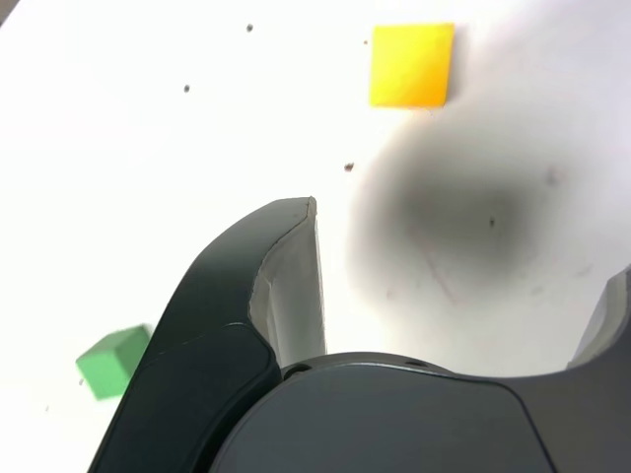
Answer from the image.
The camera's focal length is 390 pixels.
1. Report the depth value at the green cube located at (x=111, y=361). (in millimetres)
About 295 mm
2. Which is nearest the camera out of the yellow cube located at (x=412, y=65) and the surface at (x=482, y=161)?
The yellow cube located at (x=412, y=65)
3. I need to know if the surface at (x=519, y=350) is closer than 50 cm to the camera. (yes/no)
Yes
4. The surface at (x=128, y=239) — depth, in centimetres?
About 30.2 cm
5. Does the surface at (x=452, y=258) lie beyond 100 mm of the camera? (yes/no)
Yes
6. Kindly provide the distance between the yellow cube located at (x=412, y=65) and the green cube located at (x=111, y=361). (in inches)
About 11.5 in
